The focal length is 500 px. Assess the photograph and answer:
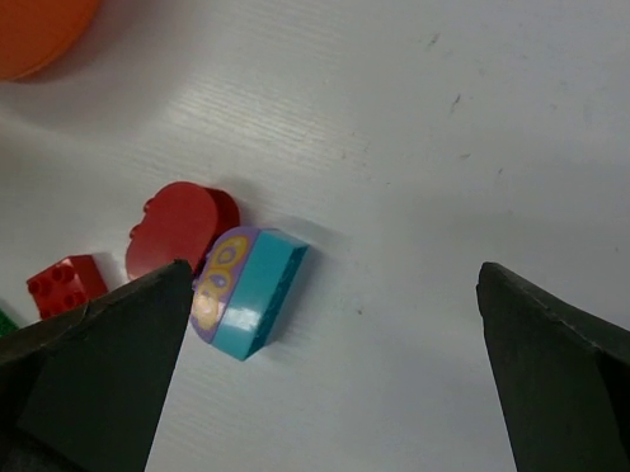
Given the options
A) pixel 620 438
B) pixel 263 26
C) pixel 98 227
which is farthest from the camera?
pixel 98 227

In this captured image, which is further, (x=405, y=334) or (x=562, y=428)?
(x=405, y=334)

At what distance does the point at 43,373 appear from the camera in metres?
0.084

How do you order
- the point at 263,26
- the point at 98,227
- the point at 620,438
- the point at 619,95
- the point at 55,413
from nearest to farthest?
1. the point at 620,438
2. the point at 55,413
3. the point at 619,95
4. the point at 263,26
5. the point at 98,227

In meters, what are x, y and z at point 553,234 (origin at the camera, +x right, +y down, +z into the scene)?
(0.122, -0.001, 0.248)

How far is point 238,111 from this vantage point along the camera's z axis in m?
0.285

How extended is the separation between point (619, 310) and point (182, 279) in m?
0.215

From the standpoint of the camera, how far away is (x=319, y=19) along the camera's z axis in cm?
27.3

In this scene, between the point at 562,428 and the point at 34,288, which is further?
the point at 34,288

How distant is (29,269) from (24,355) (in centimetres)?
26.4

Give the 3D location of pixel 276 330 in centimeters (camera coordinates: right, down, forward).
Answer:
(-2.1, 5.2, 28.2)

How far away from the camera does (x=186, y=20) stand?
0.955 ft

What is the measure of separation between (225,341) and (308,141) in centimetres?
11.4

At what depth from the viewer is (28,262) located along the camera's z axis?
31.6 cm

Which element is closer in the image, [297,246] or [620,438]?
[620,438]

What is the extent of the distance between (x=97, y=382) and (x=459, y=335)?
199 mm

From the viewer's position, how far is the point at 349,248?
10.70 inches

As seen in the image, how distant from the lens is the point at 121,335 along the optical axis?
111 millimetres

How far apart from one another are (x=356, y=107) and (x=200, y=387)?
181mm

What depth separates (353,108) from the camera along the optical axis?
270 mm

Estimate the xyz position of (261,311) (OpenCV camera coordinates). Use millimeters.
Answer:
(-26, 37, 251)

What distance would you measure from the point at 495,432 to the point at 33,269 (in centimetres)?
28.3

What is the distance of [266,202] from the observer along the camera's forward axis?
28.2 centimetres
